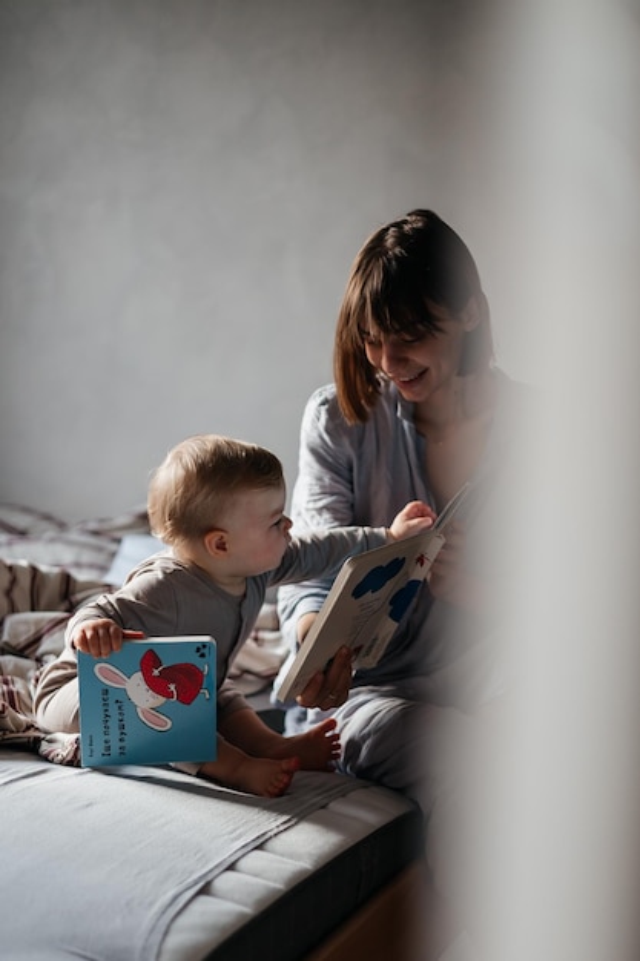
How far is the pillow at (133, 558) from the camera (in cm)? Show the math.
Edge pixels: (105, 581), (160, 540)
True size ≈ 12.7 cm
Apparent size = √((160 − 105)² + (581 − 540)²) = 69 px
Focal length ≈ 1060 px
Distance from the camera = focal length × true size ÷ apparent size = 1060 × 12.7 ÷ 69 = 195.1 cm
